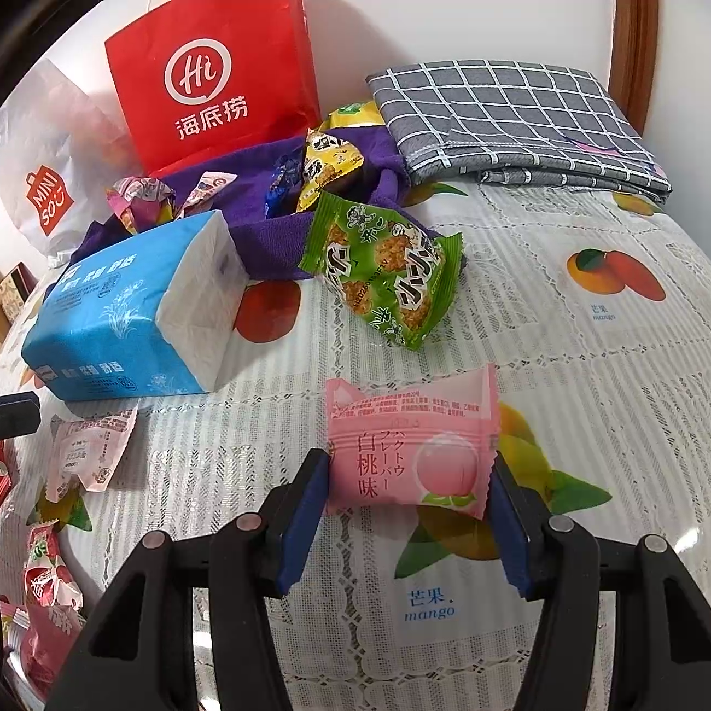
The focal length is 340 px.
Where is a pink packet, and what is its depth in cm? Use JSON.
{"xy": [424, 443], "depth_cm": 10.6}
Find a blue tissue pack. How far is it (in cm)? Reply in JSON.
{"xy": [138, 319], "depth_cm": 10.5}
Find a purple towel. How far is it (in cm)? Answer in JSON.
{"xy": [268, 245], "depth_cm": 17.5}
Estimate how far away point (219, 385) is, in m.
0.150
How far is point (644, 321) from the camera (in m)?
0.164
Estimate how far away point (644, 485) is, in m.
0.111
